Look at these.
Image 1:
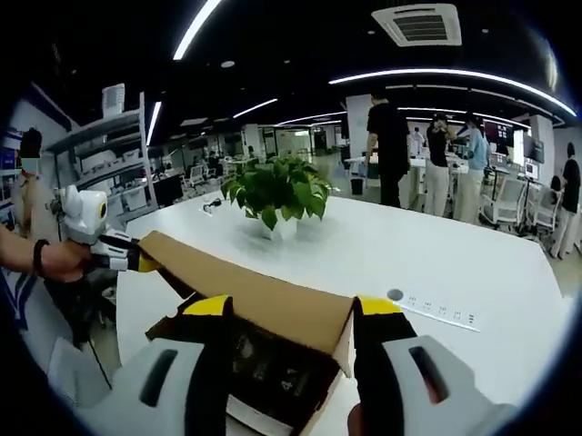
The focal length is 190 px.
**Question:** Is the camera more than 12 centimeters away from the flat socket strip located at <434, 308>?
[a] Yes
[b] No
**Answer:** a

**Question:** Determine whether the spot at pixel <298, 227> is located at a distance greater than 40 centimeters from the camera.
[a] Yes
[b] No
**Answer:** a

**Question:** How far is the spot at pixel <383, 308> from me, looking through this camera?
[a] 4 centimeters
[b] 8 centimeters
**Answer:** b

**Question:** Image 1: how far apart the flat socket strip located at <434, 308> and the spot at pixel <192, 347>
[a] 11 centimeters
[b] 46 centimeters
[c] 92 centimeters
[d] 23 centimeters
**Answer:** b

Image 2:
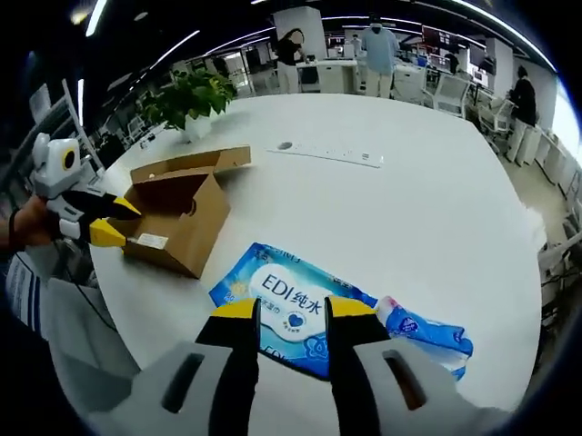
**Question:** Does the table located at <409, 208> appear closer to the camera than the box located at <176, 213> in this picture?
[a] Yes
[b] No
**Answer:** a

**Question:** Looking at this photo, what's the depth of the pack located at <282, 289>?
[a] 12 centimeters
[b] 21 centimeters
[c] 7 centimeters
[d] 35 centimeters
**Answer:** b

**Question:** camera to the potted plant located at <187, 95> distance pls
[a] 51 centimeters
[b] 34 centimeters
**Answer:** a

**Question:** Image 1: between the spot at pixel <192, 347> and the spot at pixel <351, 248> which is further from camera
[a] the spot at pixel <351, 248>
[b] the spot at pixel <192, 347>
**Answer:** a

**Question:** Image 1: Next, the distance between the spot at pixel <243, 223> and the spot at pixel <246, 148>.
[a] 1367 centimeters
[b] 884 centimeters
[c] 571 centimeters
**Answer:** c

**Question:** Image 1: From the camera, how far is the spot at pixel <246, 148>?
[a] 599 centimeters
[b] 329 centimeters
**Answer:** a

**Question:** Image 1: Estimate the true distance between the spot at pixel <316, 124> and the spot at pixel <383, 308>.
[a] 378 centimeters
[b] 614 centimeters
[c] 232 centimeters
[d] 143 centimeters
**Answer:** b

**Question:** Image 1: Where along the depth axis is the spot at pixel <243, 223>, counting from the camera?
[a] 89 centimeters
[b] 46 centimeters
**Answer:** a

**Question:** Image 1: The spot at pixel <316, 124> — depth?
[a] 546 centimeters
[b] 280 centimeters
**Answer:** a

